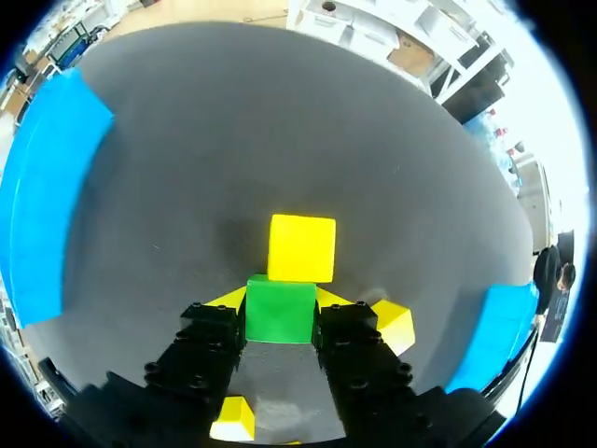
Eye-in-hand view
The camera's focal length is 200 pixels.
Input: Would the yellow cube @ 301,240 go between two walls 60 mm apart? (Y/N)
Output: Y
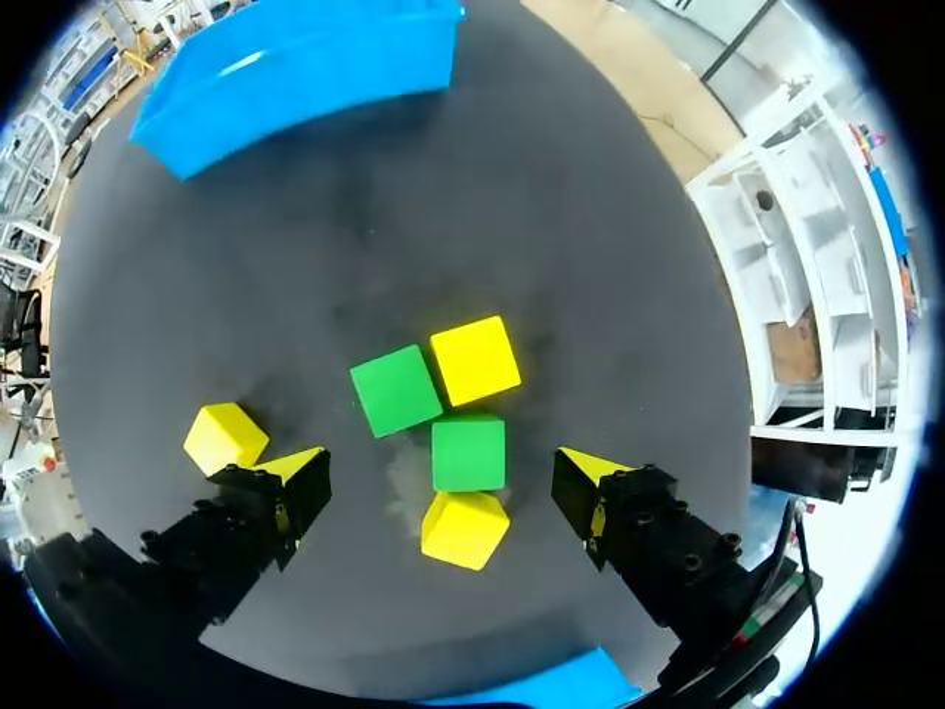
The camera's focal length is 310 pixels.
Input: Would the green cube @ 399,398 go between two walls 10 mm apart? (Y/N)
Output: N
